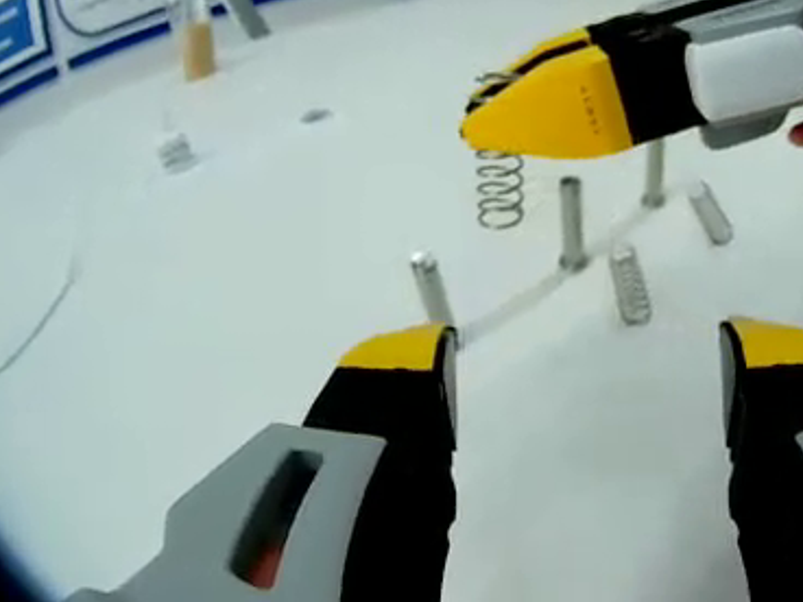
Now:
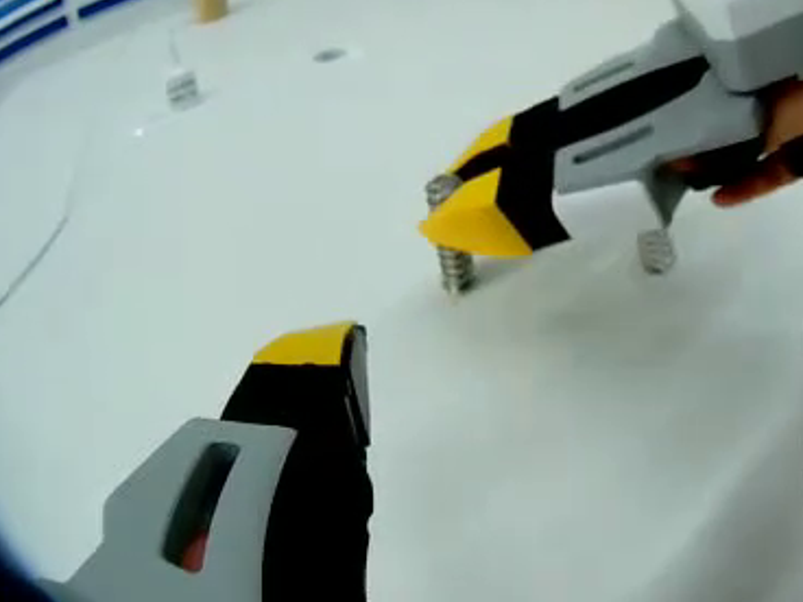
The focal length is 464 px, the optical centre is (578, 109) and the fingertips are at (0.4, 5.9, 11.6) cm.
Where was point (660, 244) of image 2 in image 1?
[638, 296]
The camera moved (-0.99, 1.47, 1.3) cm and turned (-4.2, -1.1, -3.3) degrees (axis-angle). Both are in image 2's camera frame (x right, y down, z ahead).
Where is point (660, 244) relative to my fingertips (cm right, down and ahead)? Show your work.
Match in image 1: (638, 296)
Lens distortion: small
With the camera's turn undone = (638, 296) rotated by (4.2, 1.1, 3.3) degrees = (636, 261)
Parallax in x = 636 - 660 = -24 px
Pixels from centre = 636 - 578 = 58 px
Depth = (focal length · move right - pixels from centre · move ahead) / parallax = (464 · (-0.99) - 58 · 1.3) / (-24) = (-459.36 - 75.4) / (-24) = -534.76 / (-24) = 22.3 cm
Right of the camera ≈ 4.1 cm
Down from the camera ≈ 6.7 cm
From the fingertips = (right, down, depth) - fingertips = (4.1, 6.7, 22.3) - (0.4, 5.9, 11.6) = (3.7, 0.8, 10.7) cm
Would the fingertips close on that exact spot? no
